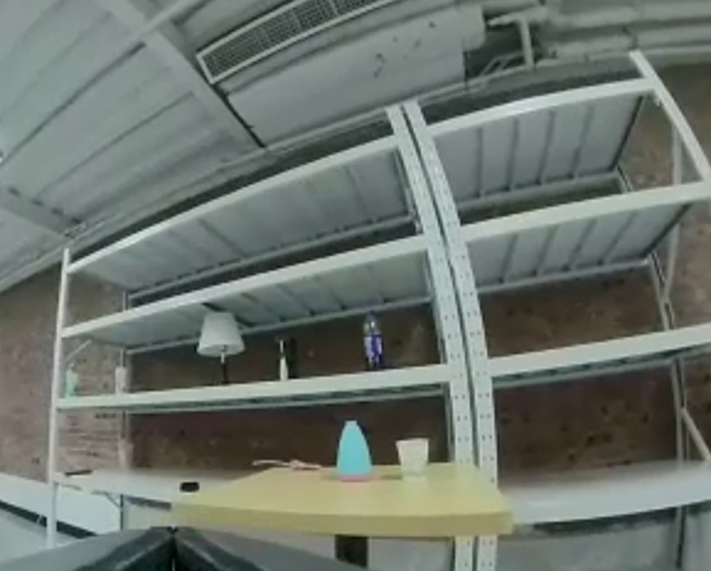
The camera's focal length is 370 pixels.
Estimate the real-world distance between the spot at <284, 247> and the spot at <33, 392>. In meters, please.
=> I'd say 2.657 meters.
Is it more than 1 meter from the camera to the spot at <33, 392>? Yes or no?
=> yes
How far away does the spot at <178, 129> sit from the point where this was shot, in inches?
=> Roughly 92.0 inches.
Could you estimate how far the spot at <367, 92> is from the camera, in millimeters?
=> Depth: 2101 millimeters.
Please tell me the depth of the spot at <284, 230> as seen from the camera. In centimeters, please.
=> Close to 194.3 centimeters.
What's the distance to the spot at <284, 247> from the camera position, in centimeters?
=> About 212.8 centimeters.
